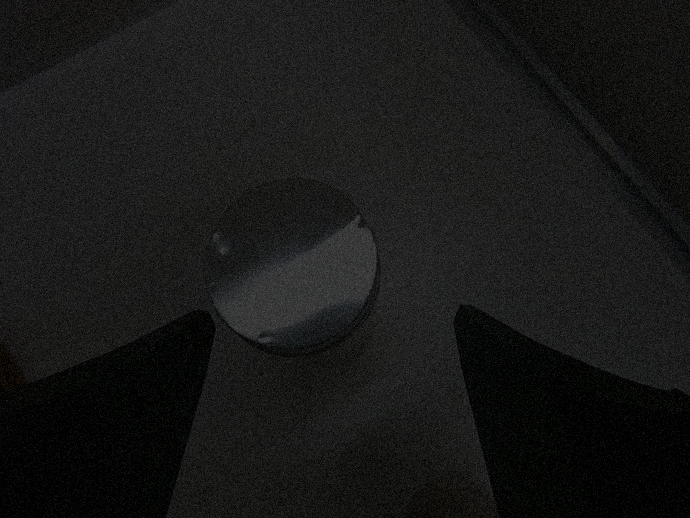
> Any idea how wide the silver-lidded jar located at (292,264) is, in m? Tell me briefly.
That'd be about 0.056 meters.
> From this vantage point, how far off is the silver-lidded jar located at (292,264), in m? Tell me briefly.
Close to 0.136 meters.
